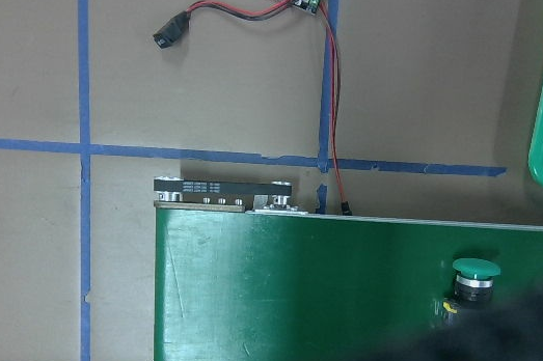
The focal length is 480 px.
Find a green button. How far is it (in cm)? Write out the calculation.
Position in the image: (479, 269)
Edges: (455, 269), (499, 269)
Apparent span = 499 − 455 = 44 px
Physical span ≈ 3.8 cm
Distance = focal length × physical span ÷ apparent span = 480 × 3.8 ÷ 44 = 41.5 cm
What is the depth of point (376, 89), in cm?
47.3
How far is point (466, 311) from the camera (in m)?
0.418
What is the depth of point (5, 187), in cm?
48.9
